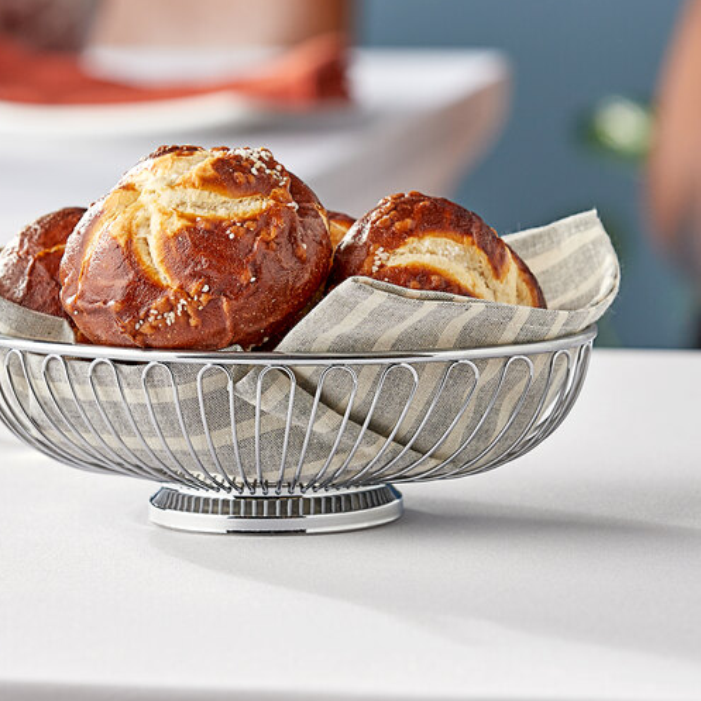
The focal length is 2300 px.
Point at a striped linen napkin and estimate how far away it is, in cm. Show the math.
Pixel: (312, 397)
Edges: (19, 397), (611, 301)
Size in pixels = sqrt((611 - 19)^2 + (397 - 301)^2) = 600 px
True size ≈ 22.0 cm
Distance from the camera = focal length * true size / size in pixels = 2300 * 22.0 / 600 = 84.3 cm
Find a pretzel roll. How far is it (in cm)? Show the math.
Pixel: (196, 251)
Edges: (64, 285), (326, 220)
Size in pixels = sqrt((326 - 64)^2 + (285 - 220)^2) = 270 px
True size ≈ 9.9 cm
Distance from the camera = focal length * true size / size in pixels = 2300 * 9.9 / 270 = 84.3 cm
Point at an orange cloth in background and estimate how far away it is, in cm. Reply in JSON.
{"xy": [78, 86], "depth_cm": 198.0}
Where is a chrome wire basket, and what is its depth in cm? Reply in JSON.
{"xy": [279, 423], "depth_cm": 84.6}
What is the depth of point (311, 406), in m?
0.841
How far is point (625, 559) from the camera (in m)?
0.843
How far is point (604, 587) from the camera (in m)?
0.820
